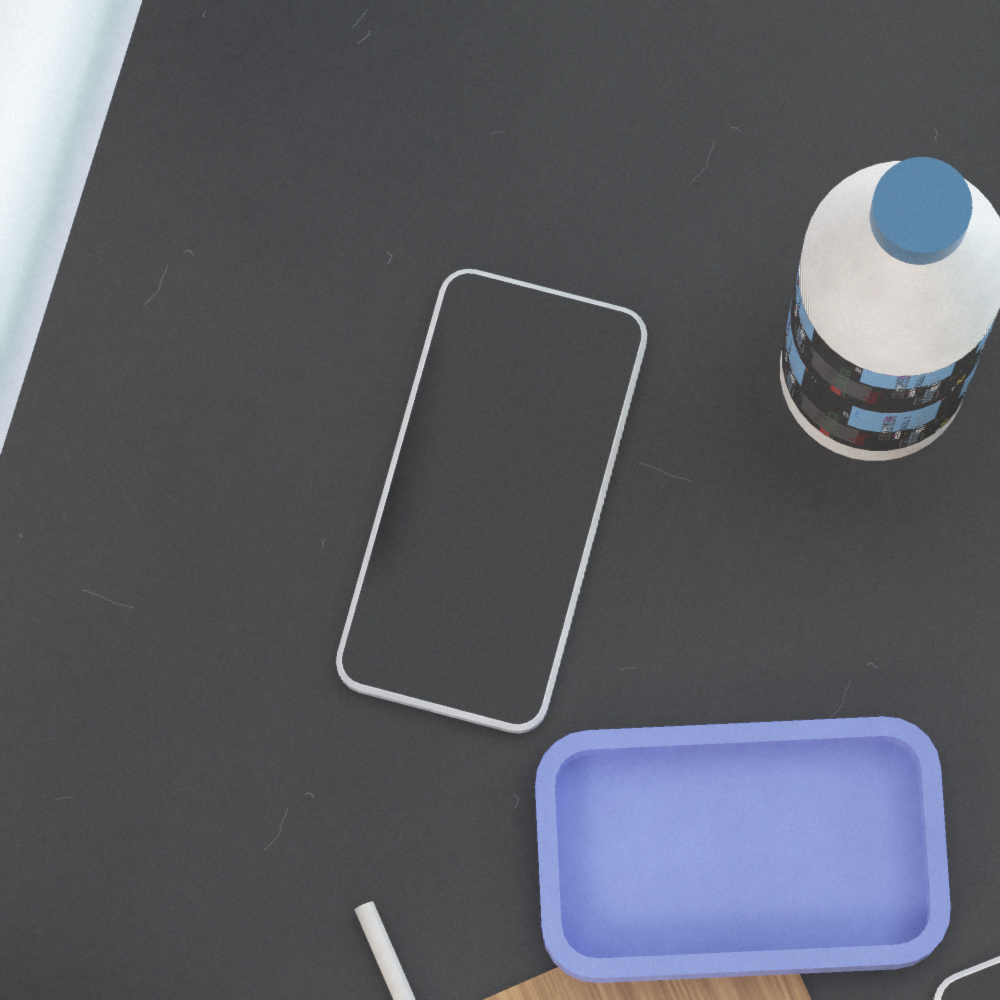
How far from the camera would you say the bottle near [890, 308] is, in m? No need to be exact.
=> 1.3 m, roughly.
How far from the camera would you say the phone near [492, 501] is, in m? No need to be exact.
=> 1.4 m, roughly.
How far from the camera would you say the tray near [741, 849] is, in m? No need to be exact.
=> 1.4 m, roughly.
How far from the camera would you say point [811, 929] is, in m? No need to be exact.
=> 1.4 m, roughly.
How far from the camera would you say point [701, 6] is, in m? No need to be exact.
=> 1.5 m, roughly.
How far from the camera would you say point [355, 946] is, in m? No need to be exact.
=> 1.4 m, roughly.
What's the depth of point [897, 835] in this frame, in m? No need to be exact.
=> Estimated at 1.4 m.
